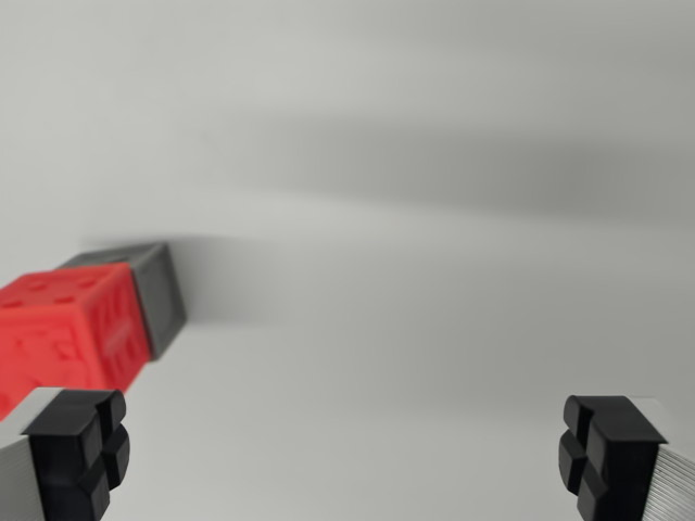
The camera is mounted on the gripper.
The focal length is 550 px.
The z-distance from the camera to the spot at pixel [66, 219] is 32.9 cm.
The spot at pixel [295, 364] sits 35.5 cm from the camera.
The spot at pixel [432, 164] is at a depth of 31.8 cm.
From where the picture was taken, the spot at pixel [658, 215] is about 32.5 cm away.
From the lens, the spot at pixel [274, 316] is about 34.6 cm away.
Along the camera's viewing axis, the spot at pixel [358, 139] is 31.4 cm out.
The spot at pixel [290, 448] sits 37.2 cm from the camera.
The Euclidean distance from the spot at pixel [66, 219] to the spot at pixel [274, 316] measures 13.5 cm.
